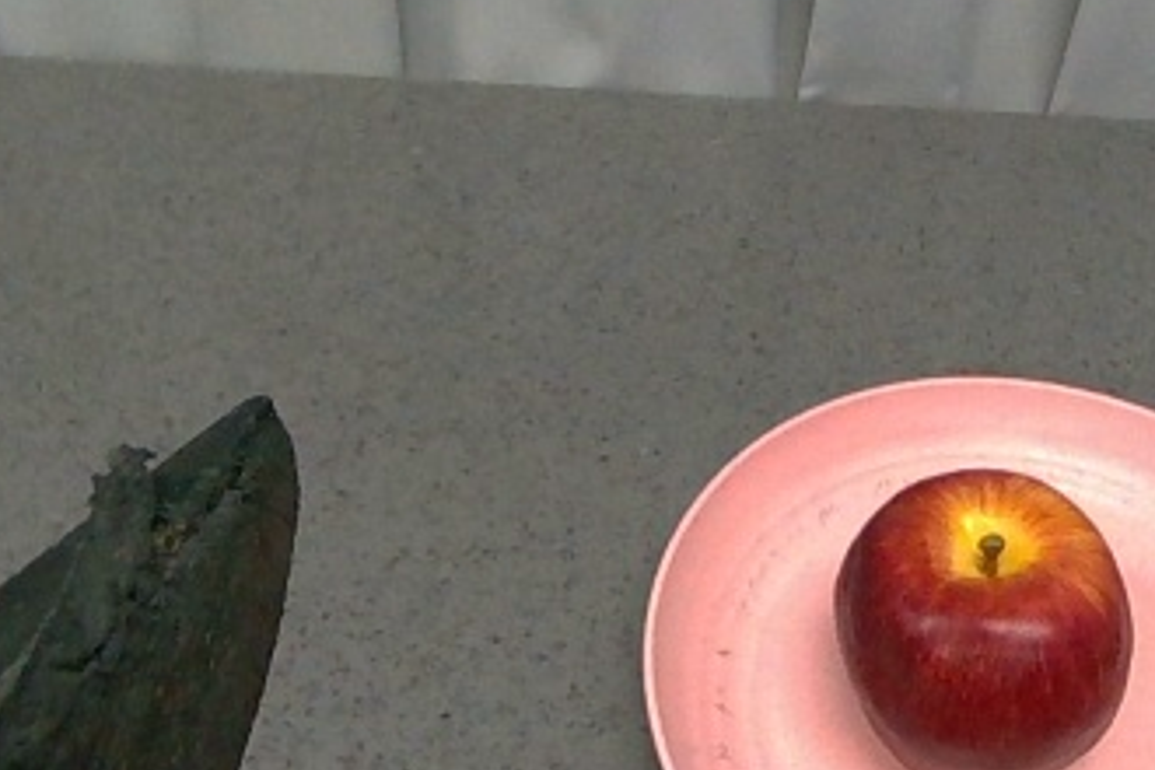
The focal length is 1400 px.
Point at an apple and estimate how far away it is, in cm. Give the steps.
Pixel: (981, 589)
Opposite edges: (913, 484), (1055, 768)
Span in the image = sqrt((1055 - 913)^2 + (768 - 484)^2) = 318 px
Actual span ≈ 8.0 cm
Distance = focal length * actual span / span in the image = 1400 * 8.0 / 318 = 35.2 cm
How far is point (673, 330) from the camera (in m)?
0.553
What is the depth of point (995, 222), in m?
0.627
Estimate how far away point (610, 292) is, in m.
0.571
